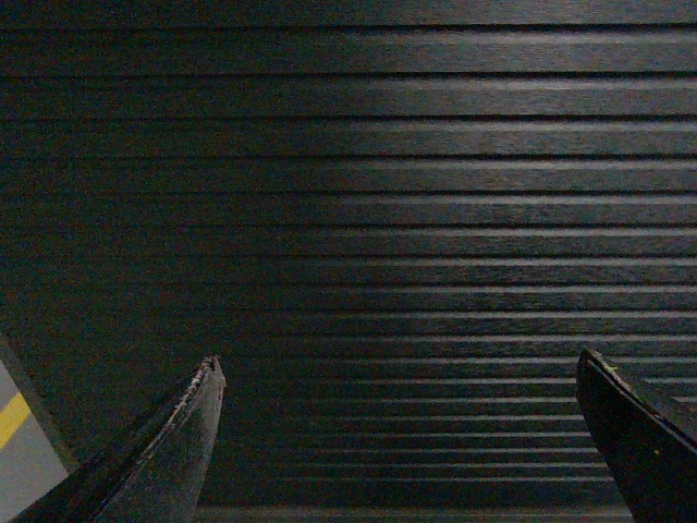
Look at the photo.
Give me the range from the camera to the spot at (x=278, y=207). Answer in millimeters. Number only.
281
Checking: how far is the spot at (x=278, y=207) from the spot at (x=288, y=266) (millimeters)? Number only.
44
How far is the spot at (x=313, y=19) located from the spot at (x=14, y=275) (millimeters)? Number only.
269
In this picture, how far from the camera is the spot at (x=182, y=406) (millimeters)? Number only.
82
